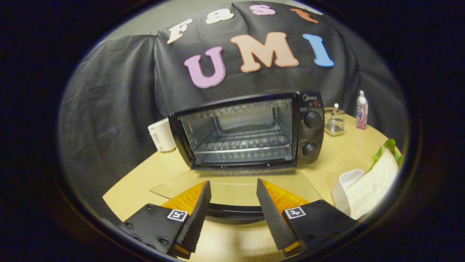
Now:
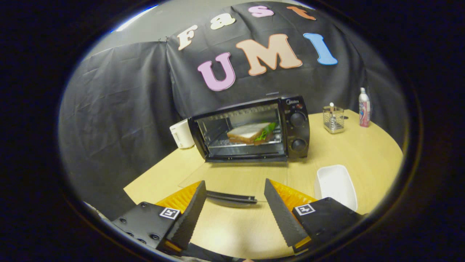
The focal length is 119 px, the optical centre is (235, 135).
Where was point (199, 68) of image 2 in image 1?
[186, 62]
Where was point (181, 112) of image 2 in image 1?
[162, 111]
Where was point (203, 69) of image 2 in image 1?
[191, 63]
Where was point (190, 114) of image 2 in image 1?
[171, 112]
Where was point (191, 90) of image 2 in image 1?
[175, 86]
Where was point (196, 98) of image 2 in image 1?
[179, 95]
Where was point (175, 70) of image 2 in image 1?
[160, 64]
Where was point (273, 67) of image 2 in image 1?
[268, 64]
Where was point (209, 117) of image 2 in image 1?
[196, 114]
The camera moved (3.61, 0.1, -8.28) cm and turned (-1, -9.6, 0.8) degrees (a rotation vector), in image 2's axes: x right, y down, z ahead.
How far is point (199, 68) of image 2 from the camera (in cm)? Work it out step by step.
Same point in image 1: (186, 62)
Lens distortion: too large to triangulate
Depth by eye ≈ 78.0 cm
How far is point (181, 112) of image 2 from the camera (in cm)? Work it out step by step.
Same point in image 1: (162, 111)
Lens distortion: too large to triangulate
Depth by eye ≈ 101.4 cm
